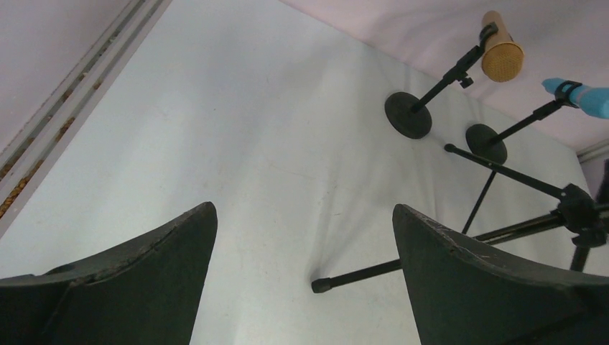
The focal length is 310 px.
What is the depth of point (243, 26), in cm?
59.1
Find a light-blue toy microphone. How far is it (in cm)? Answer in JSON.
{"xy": [589, 97], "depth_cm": 49.3}
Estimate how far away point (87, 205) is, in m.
0.365
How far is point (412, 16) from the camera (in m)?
0.651
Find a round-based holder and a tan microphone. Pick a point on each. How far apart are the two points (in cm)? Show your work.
Round-based holder: pixel (411, 122), depth ≈ 63.7 cm
Tan microphone: pixel (504, 54), depth ≈ 38.9 cm
Difference across the image ≈ 5.8 cm
Depth difference = 63.7 - 38.9 = 24.8 cm
Total distance = √(difference across the image² + depth difference²) = √(5.8² + 24.8²) = 25.5 cm
